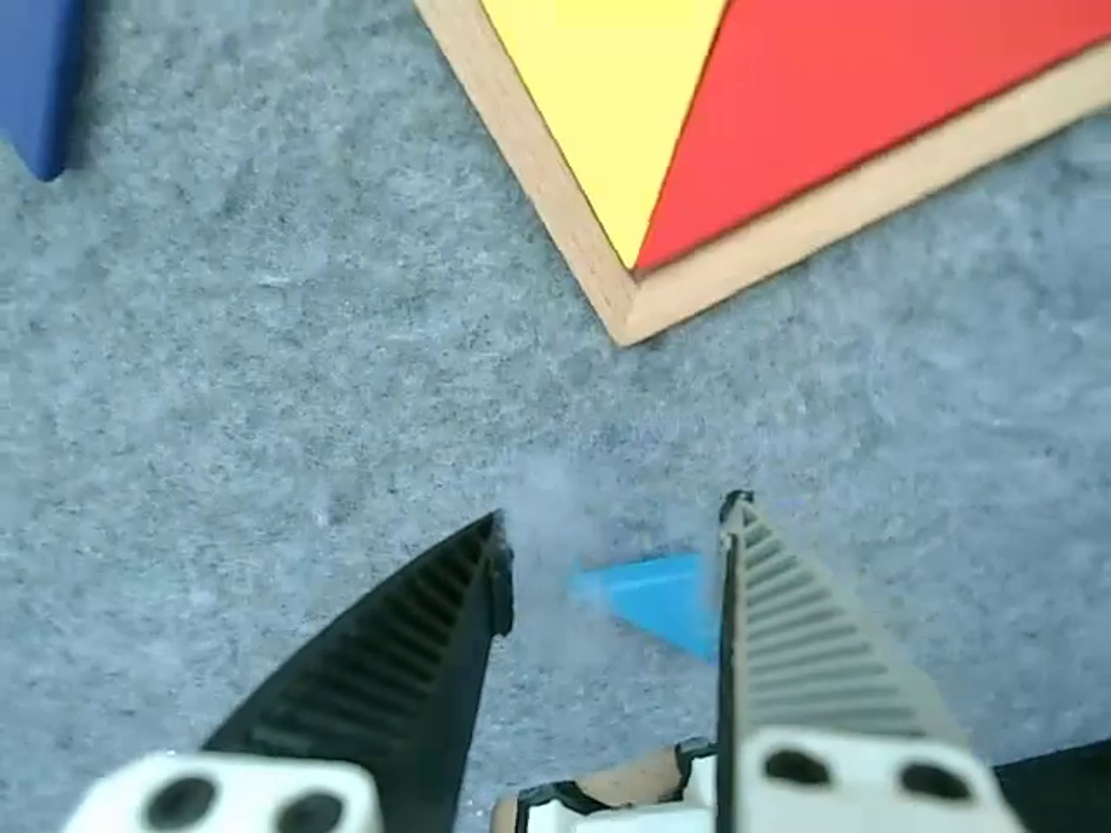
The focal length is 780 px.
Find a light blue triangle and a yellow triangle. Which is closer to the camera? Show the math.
Light blue triangle: at (662, 594), depth ≈ 19.9 cm
Yellow triangle: at (611, 68), depth ≈ 13.9 cm
Depths: 13.9 < 19.9
Closer: yellow triangle
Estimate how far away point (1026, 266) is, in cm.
16.4
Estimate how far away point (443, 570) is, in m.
0.11
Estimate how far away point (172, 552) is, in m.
0.20
